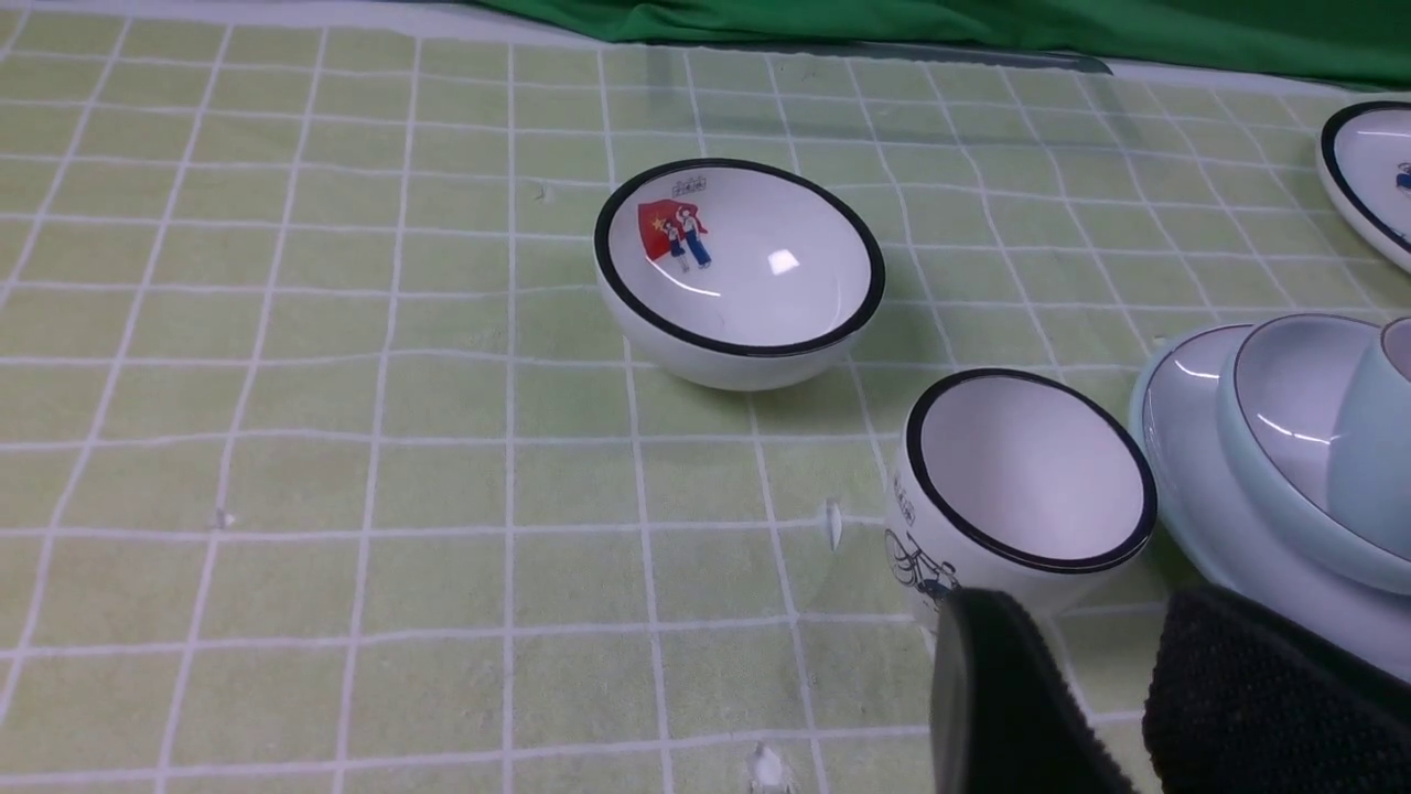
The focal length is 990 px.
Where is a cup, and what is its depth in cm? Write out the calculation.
Pixel: (1021, 505)
Edges: (887, 511), (1150, 469)
Size in pixels = √((1150 − 887)² + (511 − 469)²) = 266 px
Real size ≈ 8.0 cm
Distance = focal length × real size / size in pixels = 990 × 8.0 / 266 = 29.8 cm
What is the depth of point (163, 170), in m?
0.433
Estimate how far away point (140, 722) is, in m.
0.288
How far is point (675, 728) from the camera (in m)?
0.309
